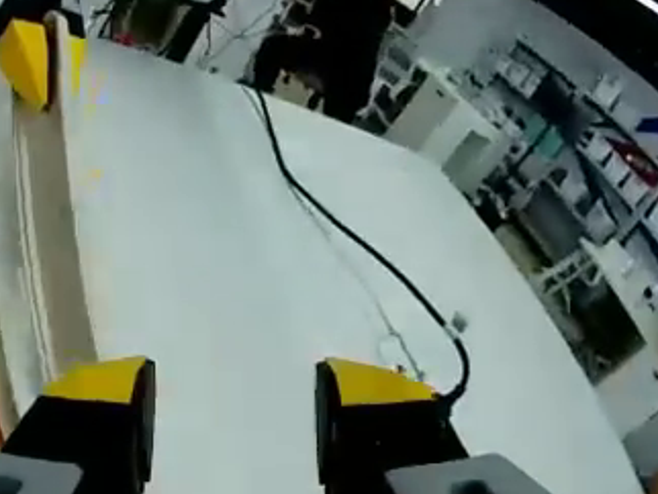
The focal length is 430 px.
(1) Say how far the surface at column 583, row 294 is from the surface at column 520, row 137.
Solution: Roughly 5.3 feet.
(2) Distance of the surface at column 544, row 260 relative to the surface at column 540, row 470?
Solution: Roughly 14.4 feet.
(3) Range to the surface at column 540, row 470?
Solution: Roughly 1.4 feet.
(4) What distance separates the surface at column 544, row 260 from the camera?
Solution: Roughly 14.1 feet.
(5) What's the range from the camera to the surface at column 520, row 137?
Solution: Roughly 12.5 feet.
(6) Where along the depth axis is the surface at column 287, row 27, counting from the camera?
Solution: Roughly 6.8 feet.
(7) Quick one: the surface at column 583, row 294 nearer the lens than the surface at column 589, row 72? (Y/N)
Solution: Y.
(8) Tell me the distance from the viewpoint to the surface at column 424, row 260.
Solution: Roughly 2.0 feet.
